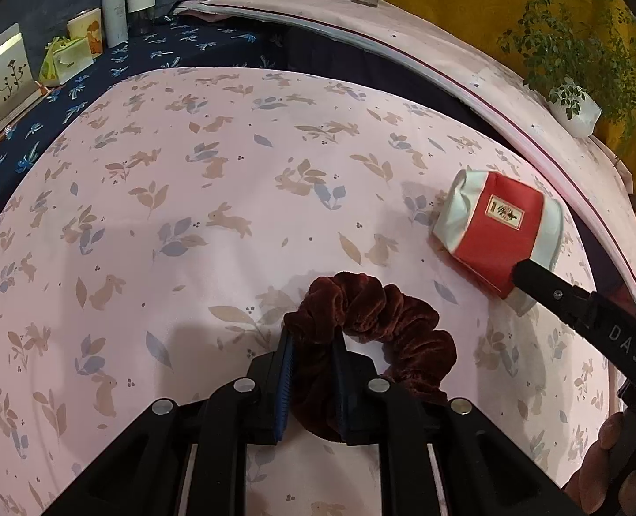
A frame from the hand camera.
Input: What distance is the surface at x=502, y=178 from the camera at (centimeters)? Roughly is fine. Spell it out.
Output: Fifteen centimetres
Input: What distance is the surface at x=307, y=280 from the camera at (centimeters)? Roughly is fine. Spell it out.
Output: Fourteen centimetres
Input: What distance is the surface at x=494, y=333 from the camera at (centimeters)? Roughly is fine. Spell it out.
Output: Fourteen centimetres
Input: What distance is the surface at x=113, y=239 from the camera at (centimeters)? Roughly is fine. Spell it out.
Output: Thirteen centimetres
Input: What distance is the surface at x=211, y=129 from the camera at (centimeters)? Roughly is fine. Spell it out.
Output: Nineteen centimetres
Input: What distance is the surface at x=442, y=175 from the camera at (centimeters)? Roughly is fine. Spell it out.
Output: Twenty-one centimetres
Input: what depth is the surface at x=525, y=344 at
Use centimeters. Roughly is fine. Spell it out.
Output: Fifteen centimetres
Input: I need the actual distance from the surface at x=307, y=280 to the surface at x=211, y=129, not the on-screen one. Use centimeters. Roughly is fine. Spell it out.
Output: Fifteen centimetres
